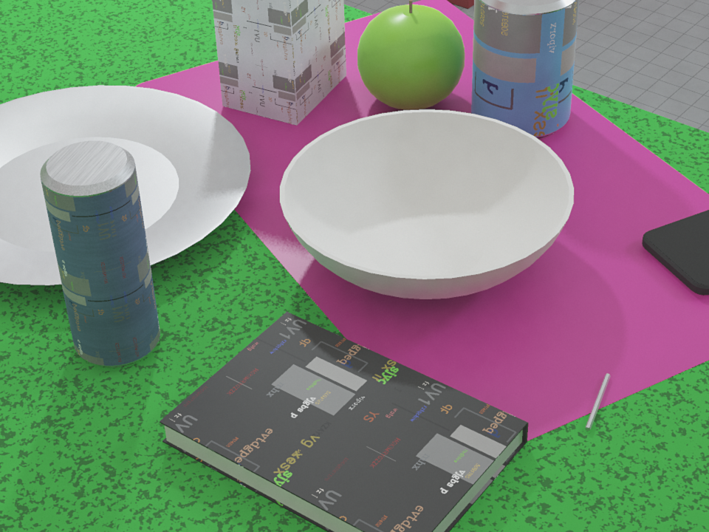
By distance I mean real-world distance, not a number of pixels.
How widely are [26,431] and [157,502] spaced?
0.327 feet

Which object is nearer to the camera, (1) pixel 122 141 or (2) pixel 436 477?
(2) pixel 436 477

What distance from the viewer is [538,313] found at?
88.2cm

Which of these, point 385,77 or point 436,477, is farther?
point 385,77

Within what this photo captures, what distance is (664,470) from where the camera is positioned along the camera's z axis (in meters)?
0.775

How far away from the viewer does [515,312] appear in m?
0.884

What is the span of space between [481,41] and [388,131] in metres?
0.097

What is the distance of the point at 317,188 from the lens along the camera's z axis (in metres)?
0.947

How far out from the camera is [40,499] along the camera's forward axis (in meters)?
0.771

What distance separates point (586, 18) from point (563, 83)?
1.716m

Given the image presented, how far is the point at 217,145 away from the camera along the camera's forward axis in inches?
40.06

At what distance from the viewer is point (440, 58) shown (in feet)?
3.374

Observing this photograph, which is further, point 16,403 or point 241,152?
point 241,152

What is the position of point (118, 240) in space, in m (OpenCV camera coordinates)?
(-0.133, -0.014, 0.796)

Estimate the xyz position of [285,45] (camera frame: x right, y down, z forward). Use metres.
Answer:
(-0.050, -0.160, 1.021)

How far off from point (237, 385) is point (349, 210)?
18.9cm

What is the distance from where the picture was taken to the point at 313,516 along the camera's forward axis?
2.461ft
